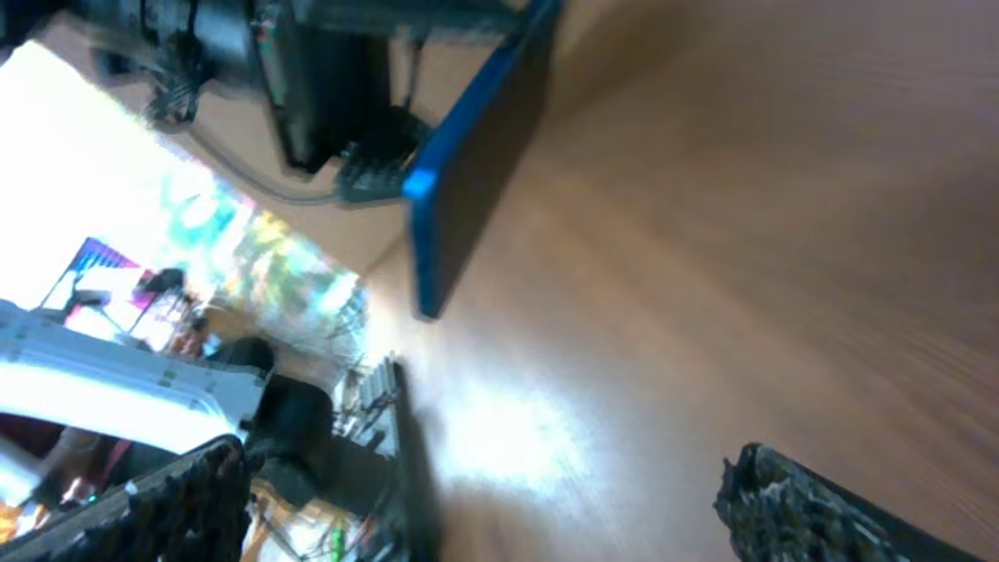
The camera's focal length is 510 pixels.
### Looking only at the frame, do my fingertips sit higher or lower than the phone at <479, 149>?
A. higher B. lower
B

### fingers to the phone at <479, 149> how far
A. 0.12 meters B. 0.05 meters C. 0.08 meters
A

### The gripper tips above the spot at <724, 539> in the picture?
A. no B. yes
B

